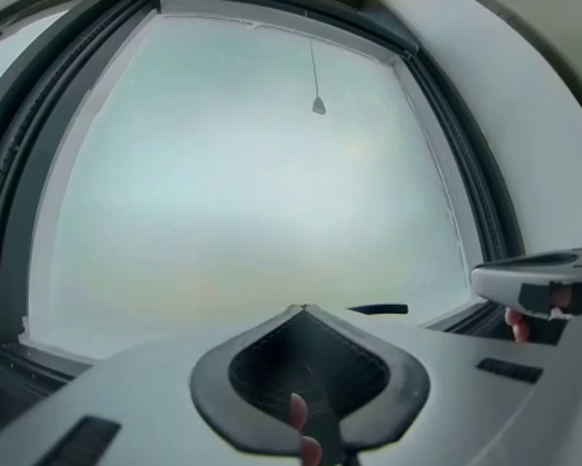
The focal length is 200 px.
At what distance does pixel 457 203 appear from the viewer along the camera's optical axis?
0.358m

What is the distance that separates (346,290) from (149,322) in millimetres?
251

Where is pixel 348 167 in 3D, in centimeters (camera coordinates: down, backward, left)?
(-11.4, -31.9, -9.9)

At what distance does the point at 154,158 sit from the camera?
0.758 feet

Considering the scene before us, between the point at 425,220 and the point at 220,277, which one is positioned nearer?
the point at 220,277

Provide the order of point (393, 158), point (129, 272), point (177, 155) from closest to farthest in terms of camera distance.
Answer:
1. point (129, 272)
2. point (177, 155)
3. point (393, 158)

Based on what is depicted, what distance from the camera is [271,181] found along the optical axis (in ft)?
0.895

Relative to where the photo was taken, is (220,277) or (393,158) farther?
(393,158)

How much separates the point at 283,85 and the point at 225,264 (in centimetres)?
34.8

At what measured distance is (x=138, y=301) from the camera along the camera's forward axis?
0.193 m

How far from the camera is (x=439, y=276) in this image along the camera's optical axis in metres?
0.324

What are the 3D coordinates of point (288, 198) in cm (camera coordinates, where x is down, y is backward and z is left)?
(-4.9, -27.4, 0.4)

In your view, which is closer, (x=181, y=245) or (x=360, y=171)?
(x=181, y=245)

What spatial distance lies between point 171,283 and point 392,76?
2.550 feet

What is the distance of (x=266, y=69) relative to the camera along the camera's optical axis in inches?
12.79

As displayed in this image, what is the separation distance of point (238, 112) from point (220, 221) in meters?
0.188

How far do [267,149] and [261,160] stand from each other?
0.025m

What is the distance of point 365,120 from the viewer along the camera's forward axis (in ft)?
1.206

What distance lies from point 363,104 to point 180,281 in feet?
1.615

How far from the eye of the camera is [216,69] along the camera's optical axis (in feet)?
0.957

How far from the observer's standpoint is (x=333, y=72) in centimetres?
38.5

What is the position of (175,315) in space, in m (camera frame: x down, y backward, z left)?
(0.096, -0.202, 0.132)

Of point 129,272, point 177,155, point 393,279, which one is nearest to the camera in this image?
point 129,272
